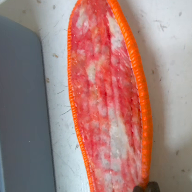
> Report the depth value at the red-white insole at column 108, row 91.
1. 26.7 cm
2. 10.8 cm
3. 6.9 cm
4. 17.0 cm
2.
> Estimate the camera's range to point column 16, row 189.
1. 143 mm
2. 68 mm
1.
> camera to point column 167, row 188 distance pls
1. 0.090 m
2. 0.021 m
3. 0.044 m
1.
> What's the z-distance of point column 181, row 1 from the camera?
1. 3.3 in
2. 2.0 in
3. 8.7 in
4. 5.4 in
1.
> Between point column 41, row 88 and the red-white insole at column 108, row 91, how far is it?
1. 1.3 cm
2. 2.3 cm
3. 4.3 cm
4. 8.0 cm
4.
